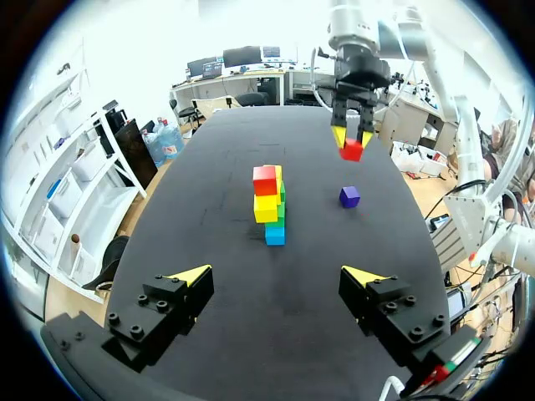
- If a hook dragged the purple cube @ 349,196 horizontally until it lined up with the picture's centre, would it move left or right?
- left
- Moving sideways at a steady speed, the purple cube @ 349,196 would exit the picture quickest by heading which way, right or left?
- right
